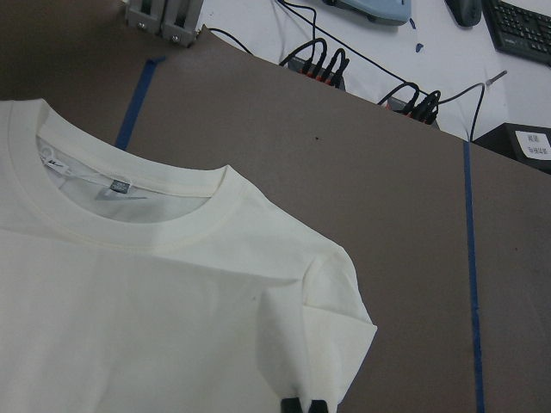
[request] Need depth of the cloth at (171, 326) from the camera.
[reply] 0.307m
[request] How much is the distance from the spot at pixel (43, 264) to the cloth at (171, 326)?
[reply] 0.104m
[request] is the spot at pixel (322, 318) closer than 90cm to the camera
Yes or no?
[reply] yes
